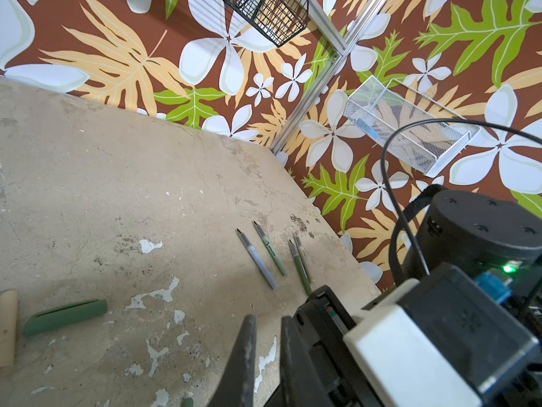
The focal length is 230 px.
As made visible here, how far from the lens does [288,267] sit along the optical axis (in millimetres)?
457

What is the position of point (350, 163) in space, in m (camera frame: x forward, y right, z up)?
(0.751, 0.260, 0.123)

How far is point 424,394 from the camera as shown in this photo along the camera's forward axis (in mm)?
66

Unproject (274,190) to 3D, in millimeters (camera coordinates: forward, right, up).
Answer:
(652, 11, 36)

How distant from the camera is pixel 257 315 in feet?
1.114

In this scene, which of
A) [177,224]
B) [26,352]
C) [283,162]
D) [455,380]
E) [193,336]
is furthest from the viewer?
[283,162]

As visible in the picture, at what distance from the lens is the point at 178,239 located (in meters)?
0.342

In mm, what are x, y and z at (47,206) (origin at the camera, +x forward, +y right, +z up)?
(264, -262, -3)

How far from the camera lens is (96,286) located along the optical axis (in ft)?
0.792

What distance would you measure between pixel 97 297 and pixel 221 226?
0.691 ft

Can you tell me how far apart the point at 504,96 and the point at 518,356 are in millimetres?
697

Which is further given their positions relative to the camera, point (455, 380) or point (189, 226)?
point (189, 226)

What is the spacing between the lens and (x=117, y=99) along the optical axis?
1.613 feet

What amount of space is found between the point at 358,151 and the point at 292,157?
25.4 cm

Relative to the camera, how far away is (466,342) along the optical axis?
6.9 centimetres

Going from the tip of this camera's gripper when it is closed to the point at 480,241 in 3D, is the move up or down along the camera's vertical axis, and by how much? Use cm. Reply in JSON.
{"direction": "up", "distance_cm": 3.1}

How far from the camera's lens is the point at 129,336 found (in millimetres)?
231

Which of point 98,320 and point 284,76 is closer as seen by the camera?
point 98,320

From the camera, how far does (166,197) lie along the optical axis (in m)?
0.384

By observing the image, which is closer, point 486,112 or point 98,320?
point 98,320

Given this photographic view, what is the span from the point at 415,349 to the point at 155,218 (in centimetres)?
35.0

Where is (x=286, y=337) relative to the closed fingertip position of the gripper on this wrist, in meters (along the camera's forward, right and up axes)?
(-0.014, 0.007, 0.006)

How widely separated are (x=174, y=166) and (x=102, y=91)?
21.6 centimetres

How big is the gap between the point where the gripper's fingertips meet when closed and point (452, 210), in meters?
0.135

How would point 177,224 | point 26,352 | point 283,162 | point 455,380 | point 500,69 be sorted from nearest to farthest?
1. point 455,380
2. point 26,352
3. point 177,224
4. point 500,69
5. point 283,162

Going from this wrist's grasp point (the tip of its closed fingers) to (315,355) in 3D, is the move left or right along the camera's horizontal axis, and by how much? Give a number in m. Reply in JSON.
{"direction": "right", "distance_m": 0.028}

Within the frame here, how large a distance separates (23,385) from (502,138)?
0.840m
